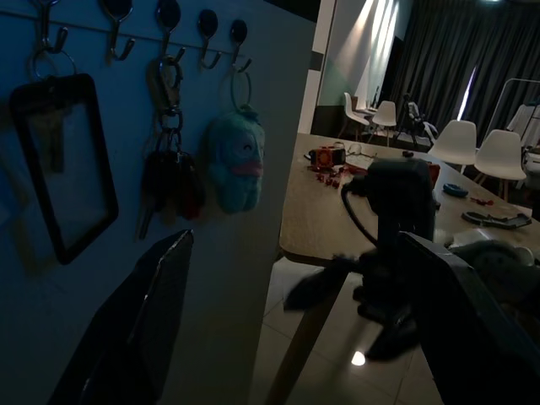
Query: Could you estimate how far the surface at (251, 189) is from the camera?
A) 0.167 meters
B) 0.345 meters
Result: B
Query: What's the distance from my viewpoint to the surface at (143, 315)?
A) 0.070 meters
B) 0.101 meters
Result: A
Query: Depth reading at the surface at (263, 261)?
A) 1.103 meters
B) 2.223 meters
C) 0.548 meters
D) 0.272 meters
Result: C
